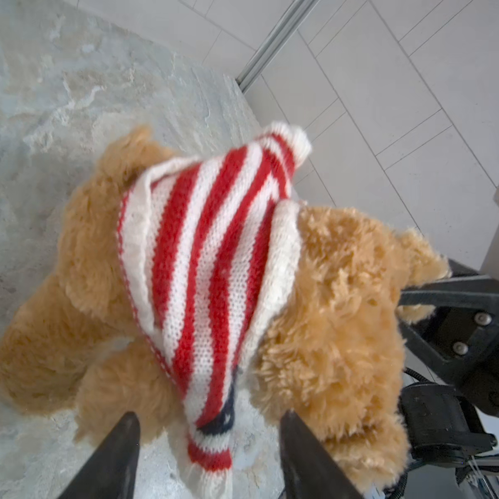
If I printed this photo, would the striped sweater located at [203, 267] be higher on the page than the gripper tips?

Yes

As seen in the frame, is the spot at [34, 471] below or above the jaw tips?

Below

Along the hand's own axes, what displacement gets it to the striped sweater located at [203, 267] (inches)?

Left by 0.0 in, then up by 1.4 in, then forward by 1.6 in

